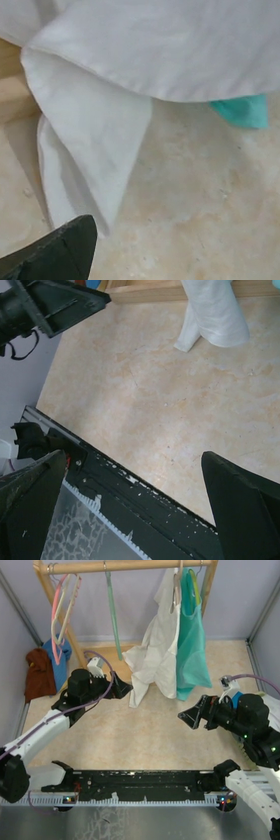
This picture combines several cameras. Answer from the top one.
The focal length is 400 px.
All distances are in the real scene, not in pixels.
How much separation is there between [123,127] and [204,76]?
0.08 meters

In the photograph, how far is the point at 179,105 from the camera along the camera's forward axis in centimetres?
42.3

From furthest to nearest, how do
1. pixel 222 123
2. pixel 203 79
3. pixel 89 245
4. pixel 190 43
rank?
1. pixel 222 123
2. pixel 190 43
3. pixel 203 79
4. pixel 89 245

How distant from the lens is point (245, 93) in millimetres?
256

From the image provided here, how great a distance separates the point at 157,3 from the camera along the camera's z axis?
0.34m

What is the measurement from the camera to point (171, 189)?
383 millimetres

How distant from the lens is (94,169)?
320 millimetres

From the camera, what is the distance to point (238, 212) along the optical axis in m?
0.40

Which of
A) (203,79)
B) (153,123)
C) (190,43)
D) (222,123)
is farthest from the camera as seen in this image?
(222,123)

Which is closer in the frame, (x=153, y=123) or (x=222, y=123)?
(x=153, y=123)

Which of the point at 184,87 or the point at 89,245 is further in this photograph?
the point at 184,87

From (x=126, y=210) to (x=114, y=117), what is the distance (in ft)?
0.29

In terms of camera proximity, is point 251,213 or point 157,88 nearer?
point 157,88

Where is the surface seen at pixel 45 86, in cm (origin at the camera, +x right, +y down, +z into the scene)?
(-6.7, -3.8, 30.7)

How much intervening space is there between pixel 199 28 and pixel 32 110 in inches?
5.87

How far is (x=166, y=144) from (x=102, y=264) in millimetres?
134

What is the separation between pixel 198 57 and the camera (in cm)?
29.1

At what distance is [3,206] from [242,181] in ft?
0.78

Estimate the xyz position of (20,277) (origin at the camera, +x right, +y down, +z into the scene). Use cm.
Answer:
(-2.8, 3.2, 9.5)

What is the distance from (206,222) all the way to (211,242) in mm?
21

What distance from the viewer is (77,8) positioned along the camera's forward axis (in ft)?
1.04

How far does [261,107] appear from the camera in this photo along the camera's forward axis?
1.430ft

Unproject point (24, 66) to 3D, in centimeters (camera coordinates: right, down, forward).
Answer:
(-7.9, -5.1, 30.0)
